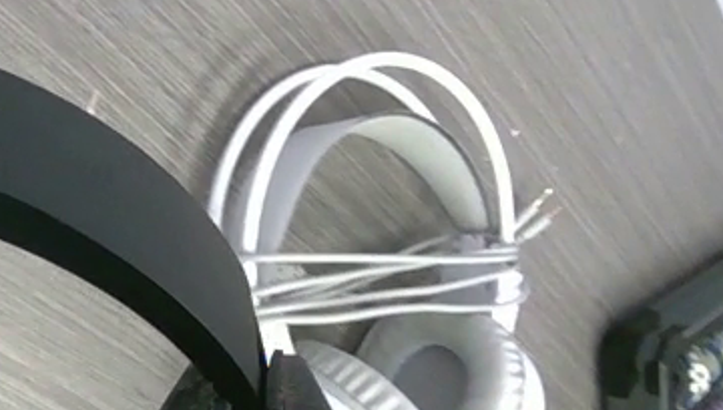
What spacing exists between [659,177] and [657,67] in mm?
78

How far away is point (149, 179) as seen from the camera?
0.369 feet

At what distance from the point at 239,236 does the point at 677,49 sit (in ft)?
1.36

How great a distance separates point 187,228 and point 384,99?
1.132 ft

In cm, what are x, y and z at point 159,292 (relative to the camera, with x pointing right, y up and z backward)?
(-2.4, -1.0, -10.1)

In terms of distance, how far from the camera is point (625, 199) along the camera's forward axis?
2.047ft

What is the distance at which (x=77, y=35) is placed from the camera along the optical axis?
0.33 m

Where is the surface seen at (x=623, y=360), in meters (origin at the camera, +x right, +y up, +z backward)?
(0.176, -0.107, -0.609)

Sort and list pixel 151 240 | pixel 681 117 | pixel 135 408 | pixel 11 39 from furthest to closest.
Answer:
pixel 681 117, pixel 135 408, pixel 11 39, pixel 151 240

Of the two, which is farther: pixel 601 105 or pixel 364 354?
pixel 601 105

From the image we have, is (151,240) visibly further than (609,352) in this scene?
No

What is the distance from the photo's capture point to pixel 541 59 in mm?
539

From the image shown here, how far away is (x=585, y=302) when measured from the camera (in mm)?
607

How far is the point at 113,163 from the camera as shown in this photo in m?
0.11

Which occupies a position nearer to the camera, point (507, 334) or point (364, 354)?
point (507, 334)

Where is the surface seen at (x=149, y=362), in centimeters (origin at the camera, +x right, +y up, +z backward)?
(-9.4, -7.0, -37.4)

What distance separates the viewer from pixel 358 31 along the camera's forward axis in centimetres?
43.5

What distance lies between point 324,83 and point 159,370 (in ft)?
0.48

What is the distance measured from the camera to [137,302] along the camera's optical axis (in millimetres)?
101

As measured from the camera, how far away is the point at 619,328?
0.63 meters

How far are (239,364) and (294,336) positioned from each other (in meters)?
0.32

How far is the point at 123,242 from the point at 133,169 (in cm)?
1.4

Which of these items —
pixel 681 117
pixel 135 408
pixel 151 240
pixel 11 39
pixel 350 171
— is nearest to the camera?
pixel 151 240
